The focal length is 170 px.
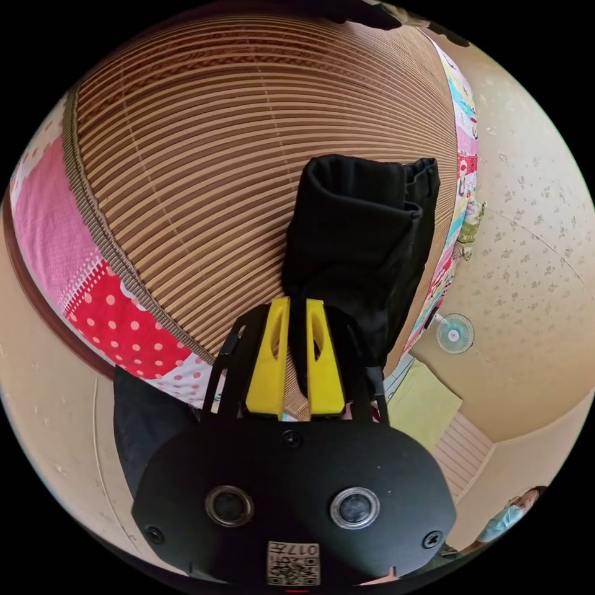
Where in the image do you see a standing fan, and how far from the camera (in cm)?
(455, 333), 103.2 cm

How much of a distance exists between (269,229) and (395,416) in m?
2.31

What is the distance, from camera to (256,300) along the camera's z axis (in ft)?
0.54

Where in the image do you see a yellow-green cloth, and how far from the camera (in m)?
(424,405), 1.589 m

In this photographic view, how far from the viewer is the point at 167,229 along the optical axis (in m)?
0.09

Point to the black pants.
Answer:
(356, 235)

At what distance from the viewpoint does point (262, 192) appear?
0.379 ft

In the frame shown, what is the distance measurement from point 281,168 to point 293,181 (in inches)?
0.60

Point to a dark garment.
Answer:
(145,415)

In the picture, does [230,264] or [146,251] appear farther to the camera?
[230,264]

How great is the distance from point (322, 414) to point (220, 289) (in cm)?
12.1

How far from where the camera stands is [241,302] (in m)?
0.16

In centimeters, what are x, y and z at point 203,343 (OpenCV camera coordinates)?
(-9.3, 3.9, 15.2)

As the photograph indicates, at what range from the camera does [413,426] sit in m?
1.49

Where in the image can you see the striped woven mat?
[199,161]

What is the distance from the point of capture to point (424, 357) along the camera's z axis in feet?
6.03

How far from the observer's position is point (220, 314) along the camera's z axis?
0.15 m

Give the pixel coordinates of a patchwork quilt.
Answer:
(92,297)

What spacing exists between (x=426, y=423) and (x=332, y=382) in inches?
97.54

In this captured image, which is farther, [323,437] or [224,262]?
[224,262]

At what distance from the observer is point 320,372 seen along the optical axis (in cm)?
7.6

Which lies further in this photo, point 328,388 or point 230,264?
point 230,264

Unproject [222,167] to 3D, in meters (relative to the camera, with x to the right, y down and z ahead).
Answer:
(-0.052, -0.092, 0.090)
